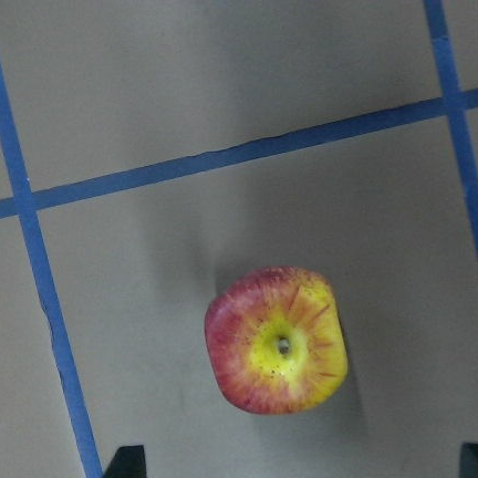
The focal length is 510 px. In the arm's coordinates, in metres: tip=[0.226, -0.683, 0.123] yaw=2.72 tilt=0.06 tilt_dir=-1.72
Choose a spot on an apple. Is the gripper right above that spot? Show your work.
Apple: pixel (278, 341)
Spot straight below the gripper: (295, 390)
Offset right in the image: about -0.007 m
Offset up in the image: about 0.021 m
Image right, in the arm's axes = (cos(yaw), sin(yaw)) = (cos(2.72), sin(2.72)) = (-0.912, 0.409)
Image up, in the arm's axes = (-sin(yaw), cos(yaw)) = (-0.409, -0.912)
Move = offset right * image right + offset up * image up = -0.007 * (-0.912, 0.409) + 0.021 * (-0.409, -0.912) = (-0.002, -0.022) m
Target = tip + move = (0.226, -0.683) + (-0.002, -0.022) = (0.224, -0.705) m
Distance to move = sqrt((-0.002)^2 + (-0.022)^2) = 0.022 m
Lined up (within 0.02 m)? 0.022 >= 0.02, so no
